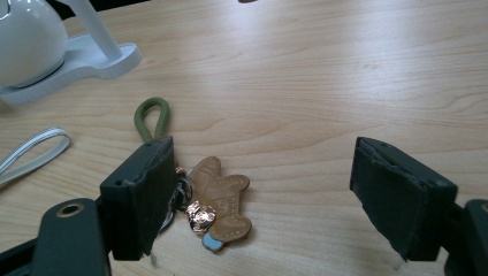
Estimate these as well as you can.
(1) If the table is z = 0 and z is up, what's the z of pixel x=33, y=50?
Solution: 2.0 inches.
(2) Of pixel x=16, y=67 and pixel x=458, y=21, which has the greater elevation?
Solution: Pixel x=16, y=67.
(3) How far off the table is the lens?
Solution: 4.8 inches.
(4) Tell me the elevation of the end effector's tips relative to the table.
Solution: 1.4 inches.
